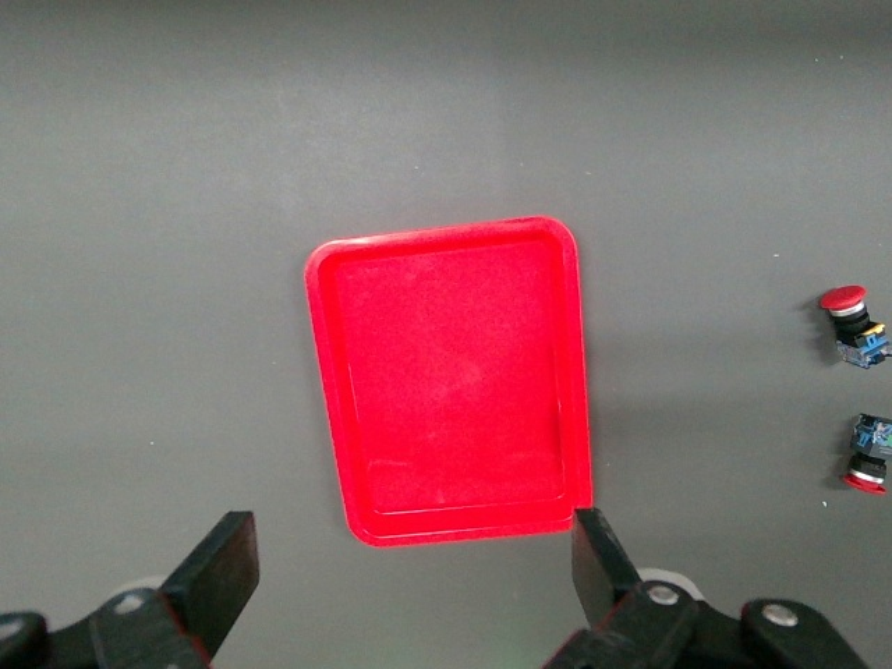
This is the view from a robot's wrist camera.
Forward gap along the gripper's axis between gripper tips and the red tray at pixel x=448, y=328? The red tray at pixel x=448, y=328 is 407 mm ahead.
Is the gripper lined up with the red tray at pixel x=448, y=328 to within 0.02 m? No.
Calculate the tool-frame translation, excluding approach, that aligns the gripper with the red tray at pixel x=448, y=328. Shift 7 mm to the right and 40 mm up.
